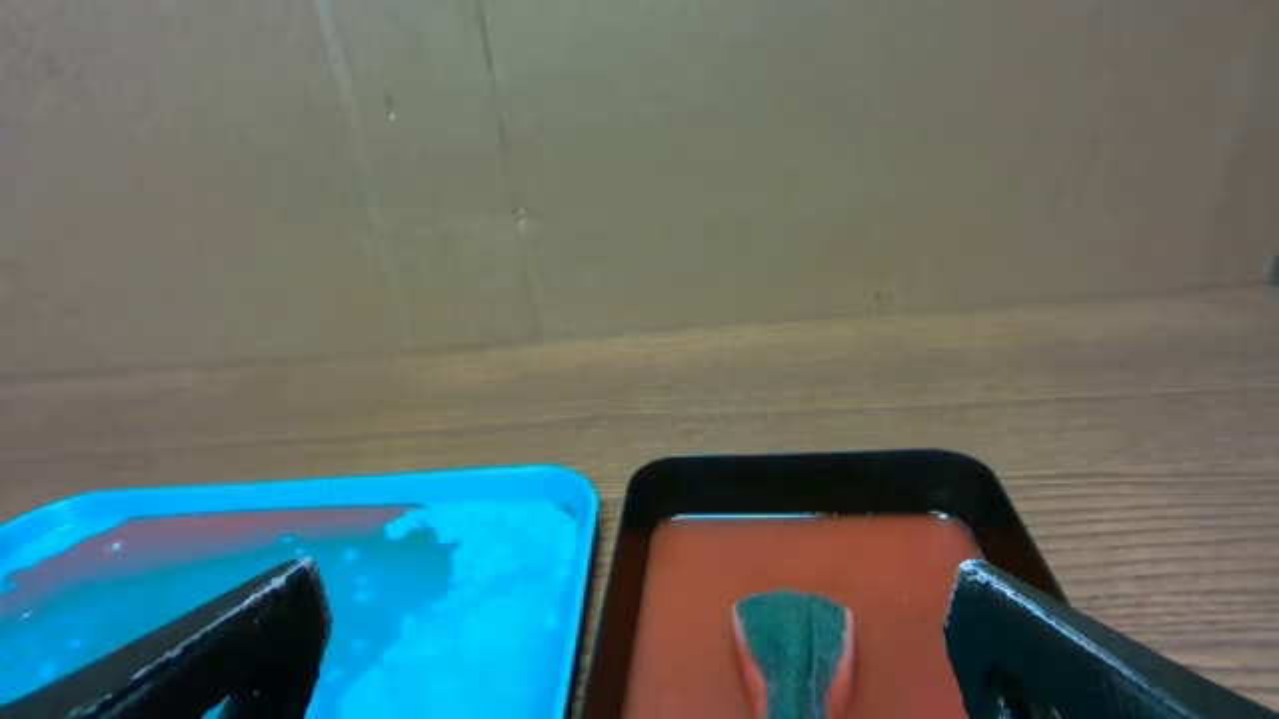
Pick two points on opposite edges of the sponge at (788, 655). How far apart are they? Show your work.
True size ~ 4.6 cm
Endpoints: (738, 655), (852, 655)
Apparent size = 852 - 738 = 114 px
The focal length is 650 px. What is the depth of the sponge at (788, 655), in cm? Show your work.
Depth = focal length * true size / apparent size = 650 * 4.6 / 114 = 26.2 cm
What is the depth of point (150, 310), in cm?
68.8
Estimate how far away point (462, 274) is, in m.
0.64
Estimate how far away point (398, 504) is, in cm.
42.7
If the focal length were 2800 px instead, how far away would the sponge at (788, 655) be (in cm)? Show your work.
Depth = focal length * true size / apparent size = 2800 * 4.6 / 114 = 113.0 cm
